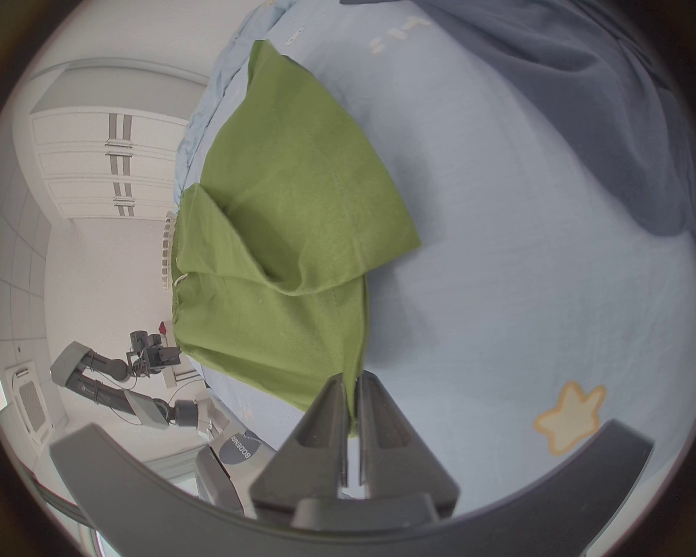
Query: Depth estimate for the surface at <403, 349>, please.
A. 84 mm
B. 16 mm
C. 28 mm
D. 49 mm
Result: A
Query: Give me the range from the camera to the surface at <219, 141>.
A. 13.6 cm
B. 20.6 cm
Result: A
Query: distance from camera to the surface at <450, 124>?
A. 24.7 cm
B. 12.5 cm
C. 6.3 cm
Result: C
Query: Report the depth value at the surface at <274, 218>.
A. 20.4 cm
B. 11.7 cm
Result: B
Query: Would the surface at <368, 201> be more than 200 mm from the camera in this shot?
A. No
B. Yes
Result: A
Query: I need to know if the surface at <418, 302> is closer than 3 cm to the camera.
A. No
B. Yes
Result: A
